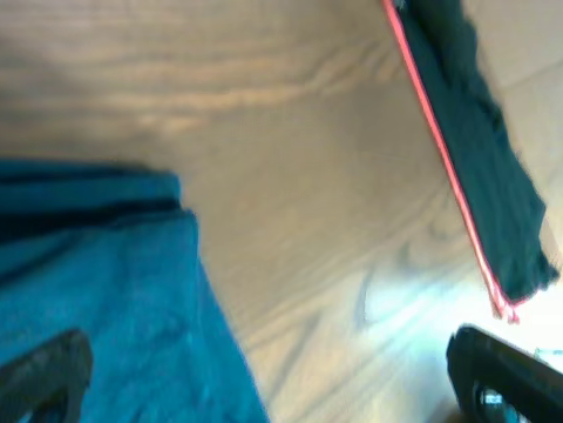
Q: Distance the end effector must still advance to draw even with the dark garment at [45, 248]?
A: 8.6 cm
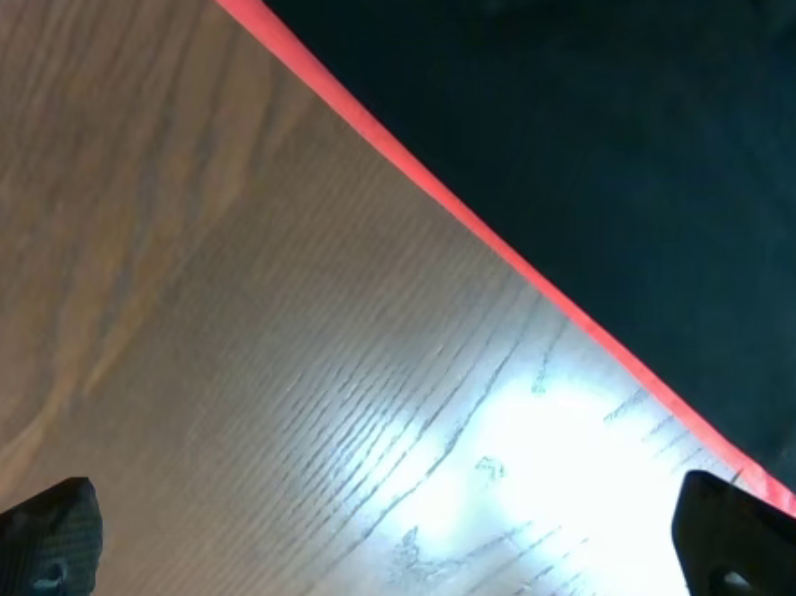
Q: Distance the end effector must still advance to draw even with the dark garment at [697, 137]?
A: 19.9 cm
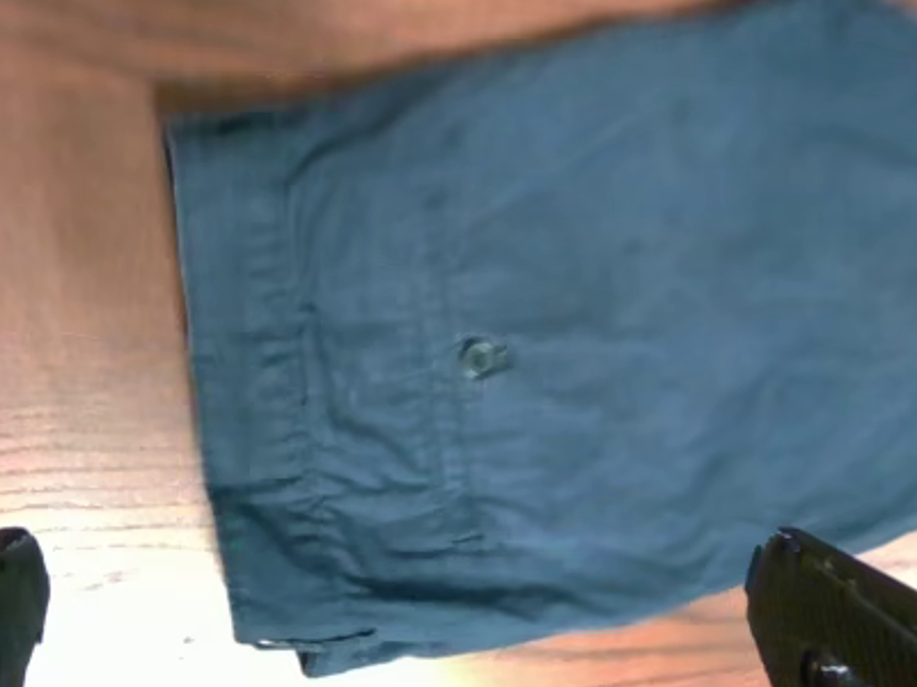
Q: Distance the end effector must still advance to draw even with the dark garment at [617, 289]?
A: 22.7 cm
